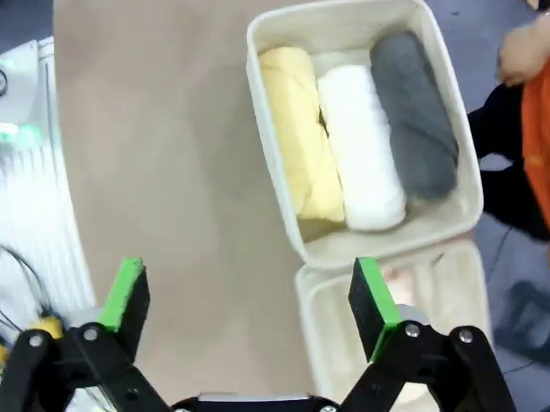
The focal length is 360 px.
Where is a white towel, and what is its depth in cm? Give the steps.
Position in the image: (353, 115)
Opposite edges: (344, 66), (380, 229)
Size in the image = √((380 − 344)² + (229 − 66)²) = 167 px
Real size ≈ 20.3 cm
Depth = focal length × real size / size in the image = 360 × 20.3 / 167 = 43.8 cm
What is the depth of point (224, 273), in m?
0.503
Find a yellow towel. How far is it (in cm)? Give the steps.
Position in the image: (287, 66)
Opposite edges: (282, 47), (322, 219)
Size in the image = √((322 − 282)² + (219 − 47)²) = 177 px
Real size ≈ 21.5 cm
Depth = focal length × real size / size in the image = 360 × 21.5 / 177 = 43.7 cm
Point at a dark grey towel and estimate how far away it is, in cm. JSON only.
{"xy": [423, 140], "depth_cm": 37.6}
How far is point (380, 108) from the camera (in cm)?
42.0
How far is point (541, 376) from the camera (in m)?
1.209
